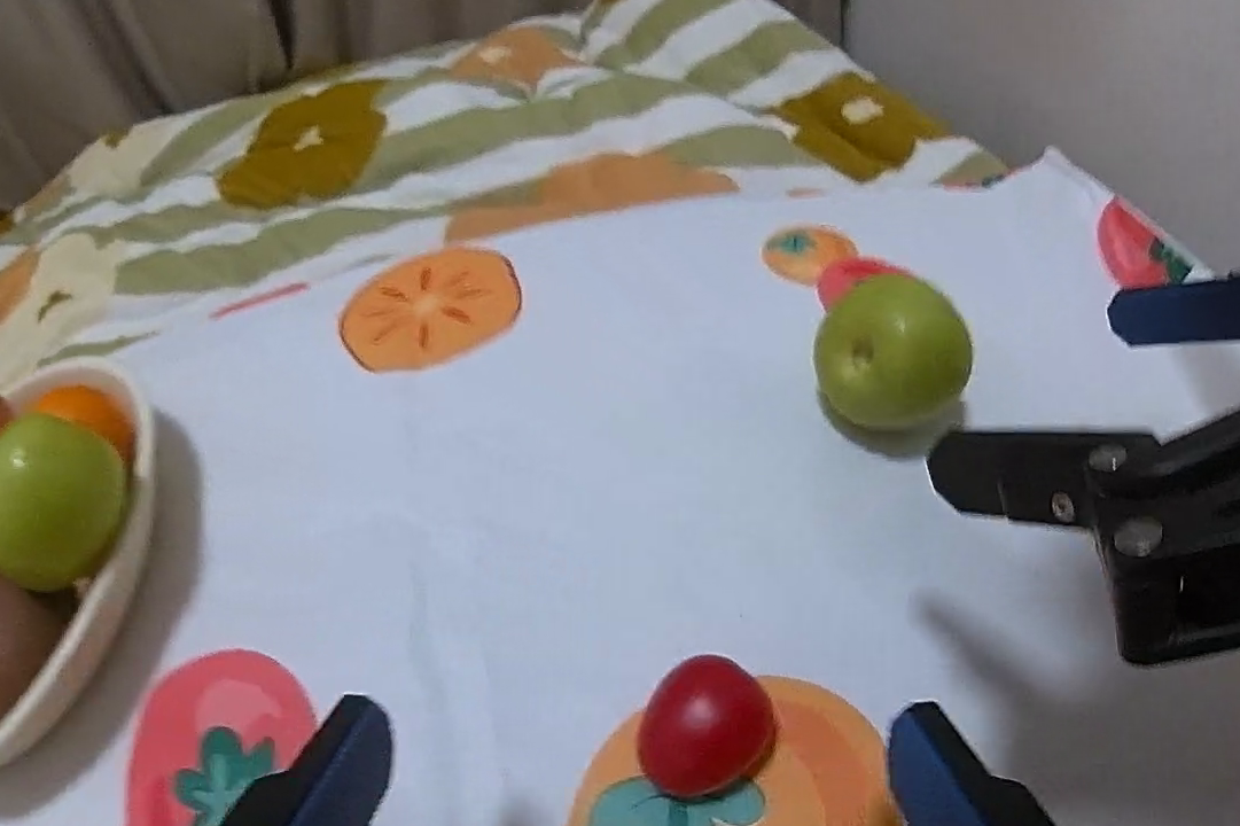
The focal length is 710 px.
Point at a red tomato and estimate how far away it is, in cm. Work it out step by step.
Position in the image: (707, 723)
Edge pixels: (652, 782), (755, 679)
Apparent span = √((755 - 652)² + (782 - 679)²) = 146 px
True span ≈ 3.5 cm
Depth = focal length · true span / apparent span = 710 · 3.5 / 146 = 17.0 cm
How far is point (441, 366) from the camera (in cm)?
26.5
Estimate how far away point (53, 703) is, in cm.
15.8
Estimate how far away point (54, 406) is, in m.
0.20
